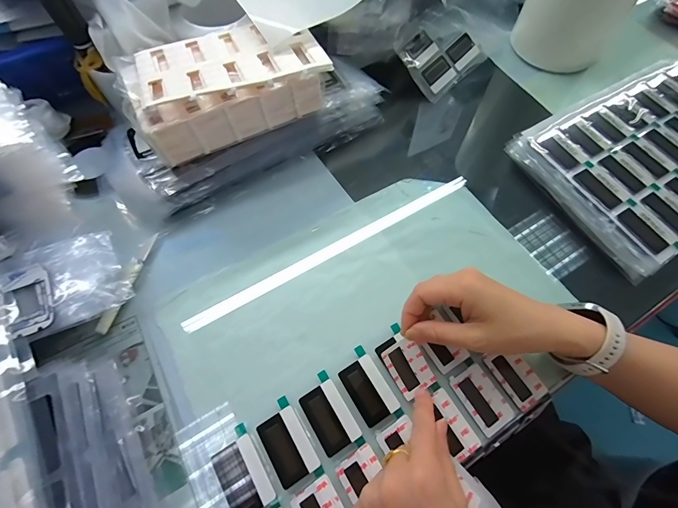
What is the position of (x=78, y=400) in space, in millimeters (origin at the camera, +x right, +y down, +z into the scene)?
(-203, 115, 269)

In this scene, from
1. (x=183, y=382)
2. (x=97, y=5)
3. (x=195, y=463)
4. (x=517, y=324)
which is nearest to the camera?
(x=517, y=324)

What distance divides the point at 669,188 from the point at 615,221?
8.6 centimetres

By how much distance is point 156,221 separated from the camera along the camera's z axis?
1.211 feet

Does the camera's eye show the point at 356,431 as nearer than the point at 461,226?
Yes

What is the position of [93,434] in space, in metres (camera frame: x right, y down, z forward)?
(-0.187, 0.138, 0.262)

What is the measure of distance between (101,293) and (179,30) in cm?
30.7

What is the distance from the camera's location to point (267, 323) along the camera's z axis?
1.081 ft

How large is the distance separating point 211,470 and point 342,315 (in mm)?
168

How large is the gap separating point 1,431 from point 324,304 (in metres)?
0.235

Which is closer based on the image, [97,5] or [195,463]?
[195,463]

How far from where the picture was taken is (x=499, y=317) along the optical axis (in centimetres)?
25.2

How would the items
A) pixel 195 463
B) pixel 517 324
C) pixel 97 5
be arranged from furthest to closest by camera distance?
pixel 97 5
pixel 195 463
pixel 517 324

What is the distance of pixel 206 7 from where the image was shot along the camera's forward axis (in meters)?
0.396

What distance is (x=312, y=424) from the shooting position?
0.287 metres

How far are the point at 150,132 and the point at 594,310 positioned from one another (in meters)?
0.421

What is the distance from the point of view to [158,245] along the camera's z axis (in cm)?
36.7

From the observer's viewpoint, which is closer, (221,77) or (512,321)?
(512,321)

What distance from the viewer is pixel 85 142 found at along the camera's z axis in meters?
0.429

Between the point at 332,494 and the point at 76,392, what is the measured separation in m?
0.218

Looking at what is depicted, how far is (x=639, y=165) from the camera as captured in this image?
0.373 meters

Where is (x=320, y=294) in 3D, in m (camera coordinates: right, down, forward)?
(-0.018, 0.042, 0.344)

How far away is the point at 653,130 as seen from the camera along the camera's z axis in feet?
1.299
